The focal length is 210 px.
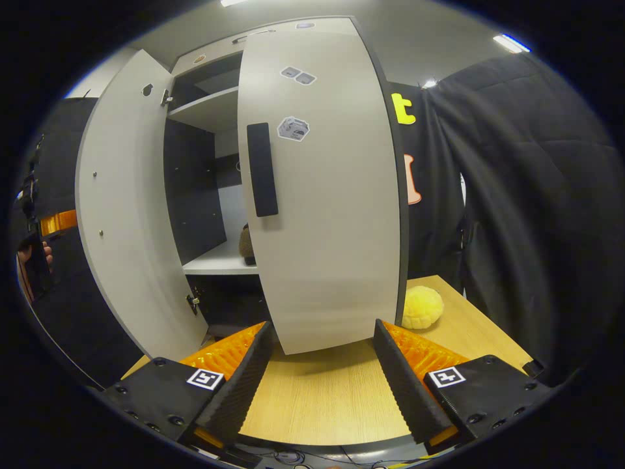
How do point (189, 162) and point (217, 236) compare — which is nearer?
point (189, 162)

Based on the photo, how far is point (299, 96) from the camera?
251mm

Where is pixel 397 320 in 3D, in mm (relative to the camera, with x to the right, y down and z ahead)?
(183, 211, 388)

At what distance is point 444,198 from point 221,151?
111.0 cm

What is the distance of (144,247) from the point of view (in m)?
0.32

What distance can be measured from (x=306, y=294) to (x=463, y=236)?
1038 millimetres

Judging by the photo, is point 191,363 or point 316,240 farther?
point 316,240

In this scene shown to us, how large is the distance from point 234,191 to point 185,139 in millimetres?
272

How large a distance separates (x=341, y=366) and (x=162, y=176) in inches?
27.59

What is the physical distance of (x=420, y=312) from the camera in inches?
20.88

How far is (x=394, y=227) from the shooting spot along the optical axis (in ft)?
1.08

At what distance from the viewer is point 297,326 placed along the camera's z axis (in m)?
0.34

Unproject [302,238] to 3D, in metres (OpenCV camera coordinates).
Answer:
(-0.015, 0.006, 0.307)

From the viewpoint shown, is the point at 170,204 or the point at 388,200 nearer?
the point at 388,200

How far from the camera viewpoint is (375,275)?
0.35 meters

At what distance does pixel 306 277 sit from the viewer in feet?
1.06

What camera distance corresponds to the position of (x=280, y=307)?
0.33 m

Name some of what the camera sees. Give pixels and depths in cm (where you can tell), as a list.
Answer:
- brownish shoe [245, 242]: 42.5 cm
- black handle [262, 169]: 25.9 cm
- shoe cabinet [209, 105]: 36.0 cm
- wooden table [321, 397]
- yellow plush ball [422, 306]: 53.8 cm
